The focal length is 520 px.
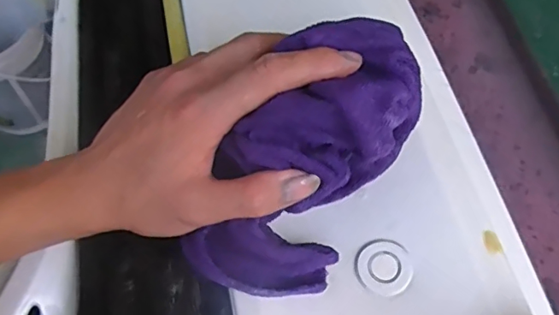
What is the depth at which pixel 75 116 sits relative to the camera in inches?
14.18

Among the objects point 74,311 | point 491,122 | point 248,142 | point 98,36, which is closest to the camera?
point 248,142

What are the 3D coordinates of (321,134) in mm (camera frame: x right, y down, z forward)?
(20, -11, 252)

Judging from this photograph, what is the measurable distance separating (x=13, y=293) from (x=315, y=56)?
8.36 inches

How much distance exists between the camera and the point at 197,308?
0.923 feet

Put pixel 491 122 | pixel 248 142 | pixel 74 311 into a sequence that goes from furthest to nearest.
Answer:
1. pixel 491 122
2. pixel 74 311
3. pixel 248 142

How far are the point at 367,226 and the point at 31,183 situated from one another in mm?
188

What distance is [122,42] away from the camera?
400 millimetres

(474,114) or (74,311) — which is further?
(474,114)

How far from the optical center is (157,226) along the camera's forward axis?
0.278 m

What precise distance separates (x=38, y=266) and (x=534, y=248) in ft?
1.522

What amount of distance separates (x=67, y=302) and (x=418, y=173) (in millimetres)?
222

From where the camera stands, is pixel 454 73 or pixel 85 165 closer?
pixel 85 165

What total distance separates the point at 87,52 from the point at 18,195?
0.162m

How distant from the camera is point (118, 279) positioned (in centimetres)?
29.9

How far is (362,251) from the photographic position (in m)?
0.298

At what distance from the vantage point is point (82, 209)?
280mm

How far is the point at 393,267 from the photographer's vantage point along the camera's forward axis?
0.295m

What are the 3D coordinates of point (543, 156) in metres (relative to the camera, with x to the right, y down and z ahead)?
(0.292, -0.001, 0.577)

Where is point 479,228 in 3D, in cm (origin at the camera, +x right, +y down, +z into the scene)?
(11.7, 4.2, 30.6)

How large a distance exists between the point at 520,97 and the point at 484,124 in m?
0.063

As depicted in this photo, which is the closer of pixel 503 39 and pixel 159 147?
pixel 159 147

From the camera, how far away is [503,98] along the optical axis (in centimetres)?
61.8
